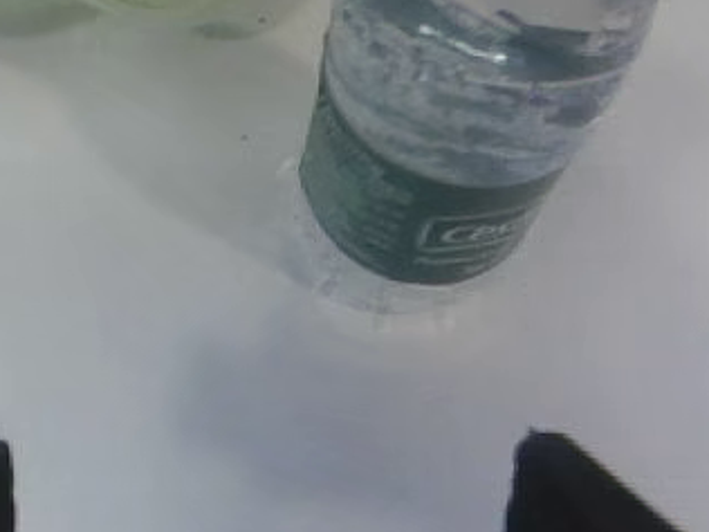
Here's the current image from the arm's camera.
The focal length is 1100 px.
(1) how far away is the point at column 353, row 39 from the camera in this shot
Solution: Roughly 21.6 centimeters.
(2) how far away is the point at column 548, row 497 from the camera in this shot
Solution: Roughly 10.8 centimeters.
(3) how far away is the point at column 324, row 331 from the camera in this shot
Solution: Roughly 29.9 centimeters.
